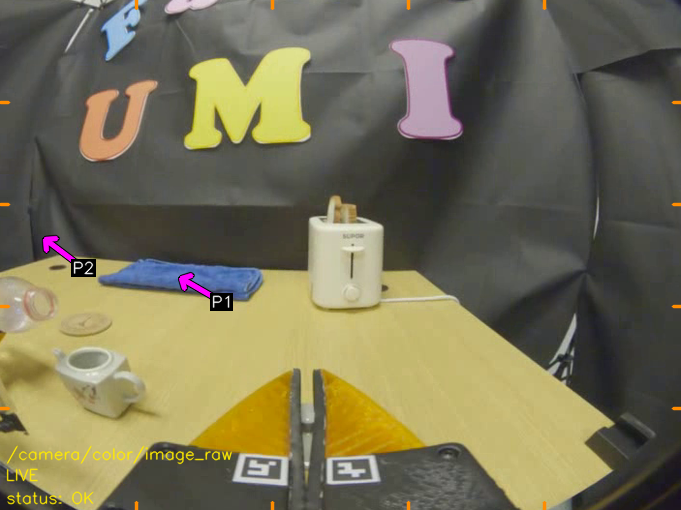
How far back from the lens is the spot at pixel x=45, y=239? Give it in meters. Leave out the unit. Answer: 0.906
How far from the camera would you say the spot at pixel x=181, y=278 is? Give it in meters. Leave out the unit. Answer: 0.631
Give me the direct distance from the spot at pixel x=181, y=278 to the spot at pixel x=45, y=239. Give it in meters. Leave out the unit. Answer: 0.942
